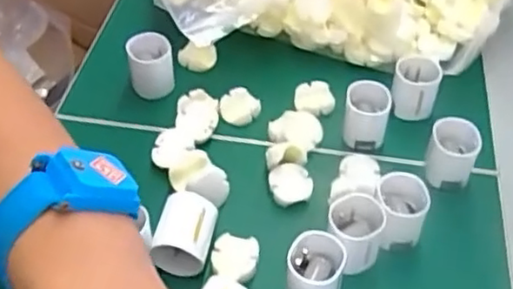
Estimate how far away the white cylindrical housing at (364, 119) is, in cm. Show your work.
Edges: (370, 80), (363, 151)
True span ≈ 4.6 cm
Span in the image = √((370 - 363)² + (151 - 80)²) = 71 px
Focal length ≈ 650 px
Distance = focal length · true span / span in the image = 650 · 4.6 / 71 = 42.1 cm
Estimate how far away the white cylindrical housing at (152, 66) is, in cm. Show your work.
Edges: (149, 31), (149, 100)
True span ≈ 4.7 cm
Span in the image = 100 - 31 = 69 px
Distance = focal length · true span / span in the image = 650 · 4.7 / 69 = 44.3 cm
